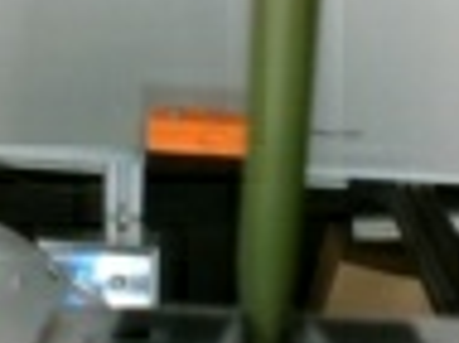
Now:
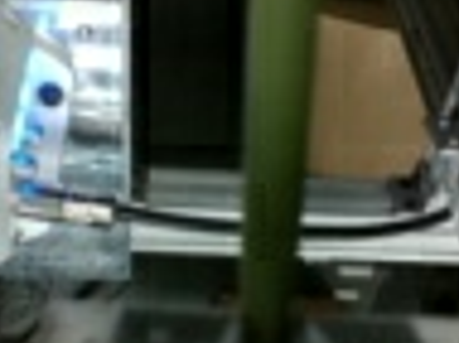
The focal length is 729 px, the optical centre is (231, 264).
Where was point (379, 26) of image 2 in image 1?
[399, 273]
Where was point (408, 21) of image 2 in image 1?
[424, 269]
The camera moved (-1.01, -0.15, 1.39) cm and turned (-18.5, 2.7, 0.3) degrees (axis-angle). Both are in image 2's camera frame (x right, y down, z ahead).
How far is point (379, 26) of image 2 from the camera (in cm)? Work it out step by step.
Same point in image 1: (399, 273)
Lens distortion: small
Without the rotation = (399, 273) rotated by (18.5, -2.7, -0.3) degrees = (370, 30)
Parallax in x = 370 - 379 = -9 px, too small to triangulate
Estimated depth: about 112.9 cm
